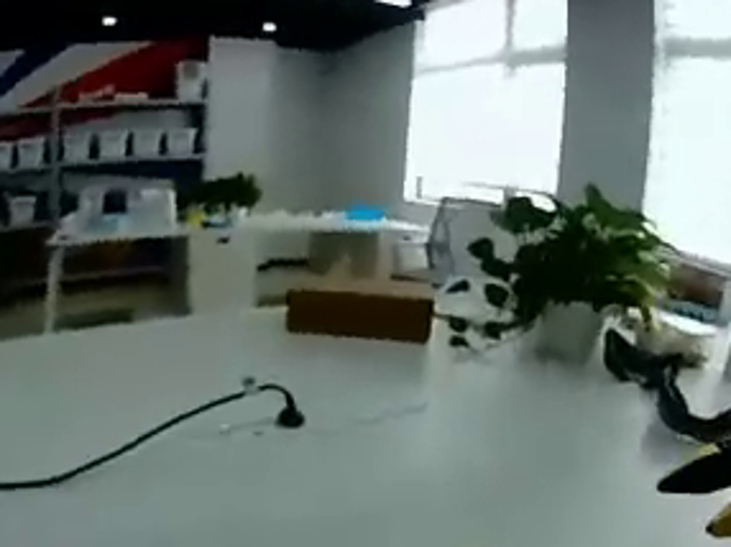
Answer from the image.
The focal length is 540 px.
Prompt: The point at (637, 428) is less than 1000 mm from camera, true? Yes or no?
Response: Yes.

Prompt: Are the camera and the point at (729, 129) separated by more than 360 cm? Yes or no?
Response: No.

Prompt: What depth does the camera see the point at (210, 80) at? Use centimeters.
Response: Approx. 576.0 cm.

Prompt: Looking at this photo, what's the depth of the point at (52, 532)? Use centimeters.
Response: Approx. 42.8 cm.

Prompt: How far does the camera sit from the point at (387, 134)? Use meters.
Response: Approx. 5.207 m.

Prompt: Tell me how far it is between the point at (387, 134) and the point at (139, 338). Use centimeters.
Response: Approx. 447.1 cm.

